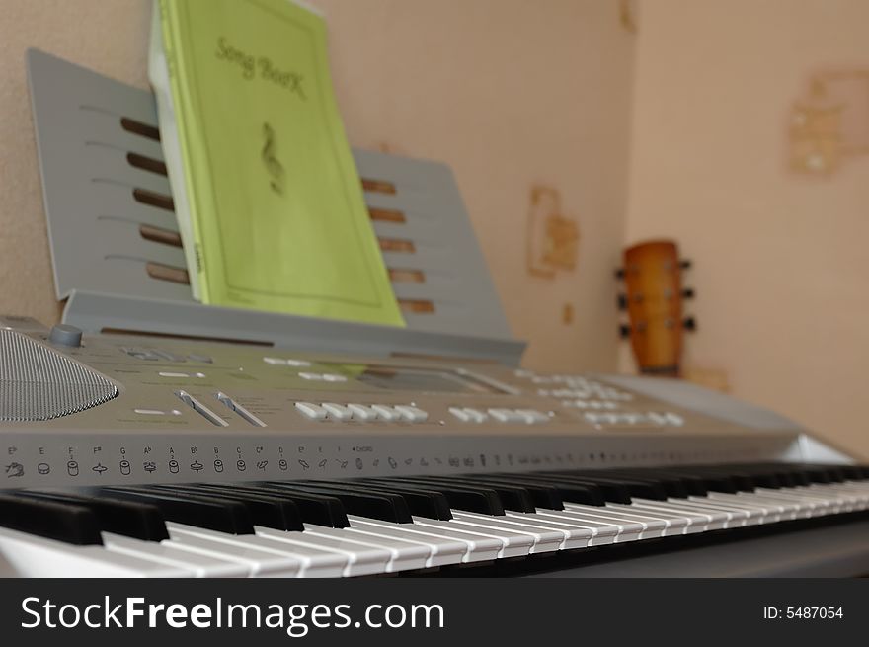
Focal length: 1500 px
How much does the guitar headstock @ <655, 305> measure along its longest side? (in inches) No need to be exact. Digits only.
7
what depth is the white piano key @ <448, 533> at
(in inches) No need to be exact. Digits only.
29
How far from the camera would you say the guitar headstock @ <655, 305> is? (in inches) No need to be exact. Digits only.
80
